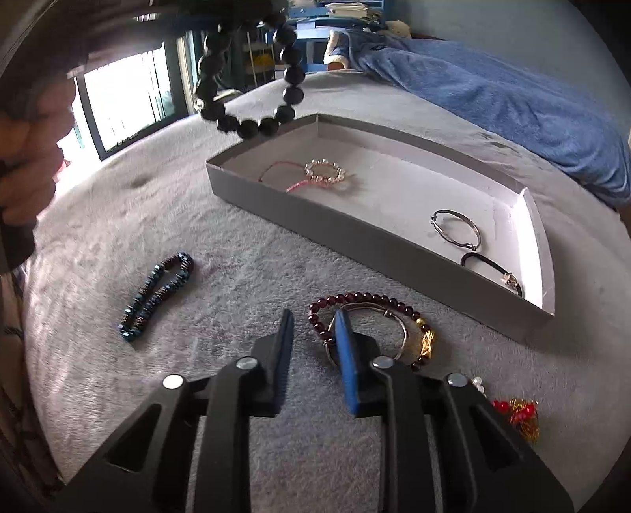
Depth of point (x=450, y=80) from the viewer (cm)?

60.1 cm

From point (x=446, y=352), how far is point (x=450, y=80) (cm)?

95.8 cm

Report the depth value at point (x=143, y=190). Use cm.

24.0 cm

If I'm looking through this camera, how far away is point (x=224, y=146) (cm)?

30.0 cm

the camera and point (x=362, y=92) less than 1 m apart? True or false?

True

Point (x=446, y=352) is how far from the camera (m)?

0.119 m

